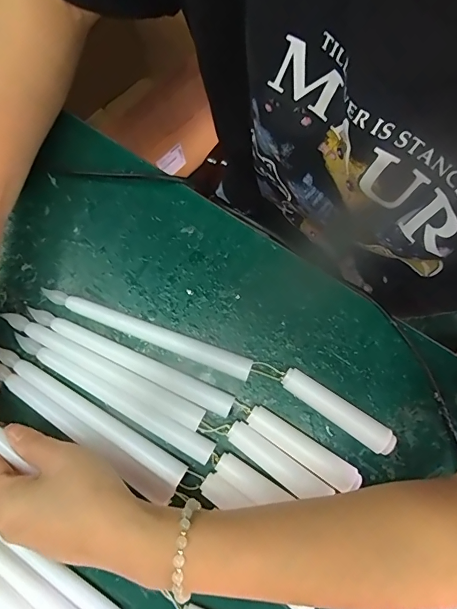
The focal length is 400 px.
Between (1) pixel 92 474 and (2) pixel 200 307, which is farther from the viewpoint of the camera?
(2) pixel 200 307

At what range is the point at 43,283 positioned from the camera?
0.33m

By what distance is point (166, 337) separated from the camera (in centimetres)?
31.3

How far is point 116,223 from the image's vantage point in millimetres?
333

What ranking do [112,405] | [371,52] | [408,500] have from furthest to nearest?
[112,405]
[408,500]
[371,52]

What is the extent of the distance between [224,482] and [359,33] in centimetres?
28.7

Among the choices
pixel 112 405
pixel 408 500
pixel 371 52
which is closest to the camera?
pixel 371 52

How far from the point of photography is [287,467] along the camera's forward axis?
29.1 centimetres

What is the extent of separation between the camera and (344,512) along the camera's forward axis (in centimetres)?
22.5

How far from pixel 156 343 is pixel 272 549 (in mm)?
161

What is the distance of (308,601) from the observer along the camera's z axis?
0.705 ft

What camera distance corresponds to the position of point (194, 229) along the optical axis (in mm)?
331

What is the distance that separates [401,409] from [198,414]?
0.15m

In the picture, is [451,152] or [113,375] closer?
[451,152]

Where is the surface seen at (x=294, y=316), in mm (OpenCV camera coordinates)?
(52, 10, 321)

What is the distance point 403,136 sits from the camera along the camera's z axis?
22.5 cm

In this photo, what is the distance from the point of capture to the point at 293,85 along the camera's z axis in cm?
26.6

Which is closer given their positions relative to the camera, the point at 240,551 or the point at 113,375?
the point at 240,551

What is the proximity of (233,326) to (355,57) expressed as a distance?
0.19 m

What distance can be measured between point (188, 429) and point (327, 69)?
0.833 feet

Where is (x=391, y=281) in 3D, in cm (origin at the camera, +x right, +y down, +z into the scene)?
(15.6, -2.2, 38.7)

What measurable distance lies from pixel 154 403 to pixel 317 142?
22.4cm

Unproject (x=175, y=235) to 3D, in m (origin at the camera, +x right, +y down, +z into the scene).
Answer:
(-0.043, -0.057, 0.331)
